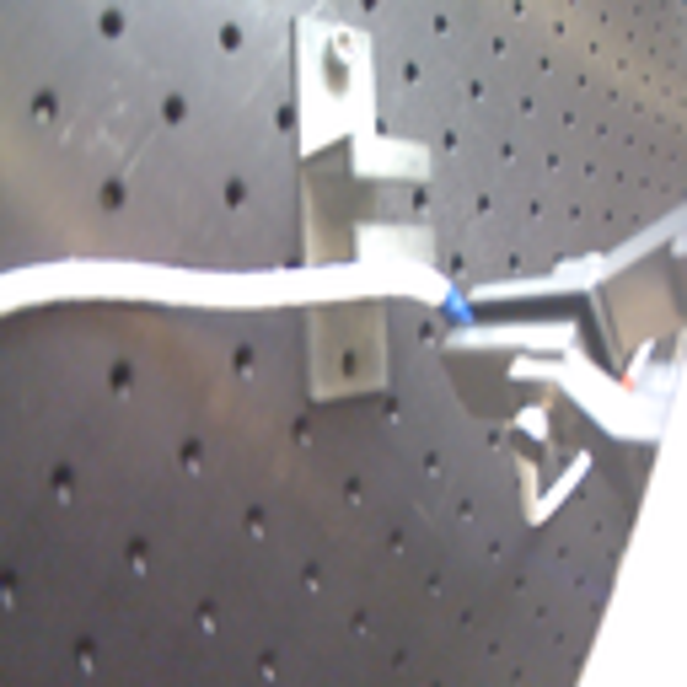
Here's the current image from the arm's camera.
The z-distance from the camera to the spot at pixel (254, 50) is 155 mm.
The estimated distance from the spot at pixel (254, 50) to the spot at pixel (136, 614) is 123 mm.
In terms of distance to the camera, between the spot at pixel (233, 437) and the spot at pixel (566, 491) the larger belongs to the spot at pixel (566, 491).
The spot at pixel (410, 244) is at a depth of 152 mm.
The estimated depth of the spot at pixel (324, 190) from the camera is 164 mm.
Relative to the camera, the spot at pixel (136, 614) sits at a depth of 136 mm.
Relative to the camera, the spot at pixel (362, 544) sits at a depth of 179 mm.
